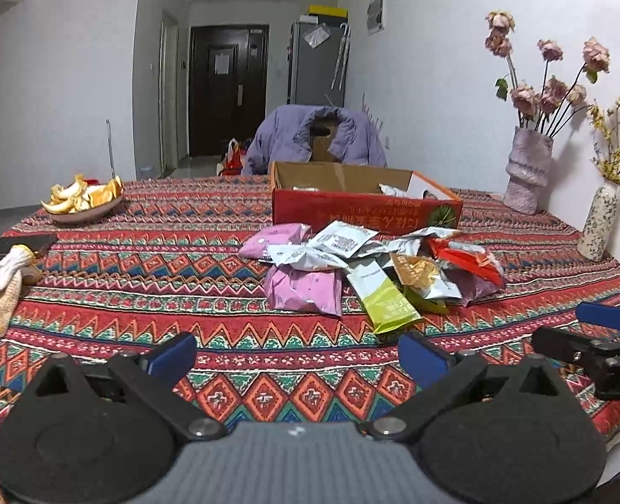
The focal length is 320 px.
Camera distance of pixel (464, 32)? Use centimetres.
104.4cm

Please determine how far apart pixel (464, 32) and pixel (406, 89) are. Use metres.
0.669m

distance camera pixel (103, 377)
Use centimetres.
7.6cm

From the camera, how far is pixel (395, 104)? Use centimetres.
186.3cm

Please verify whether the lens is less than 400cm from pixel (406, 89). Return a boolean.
true

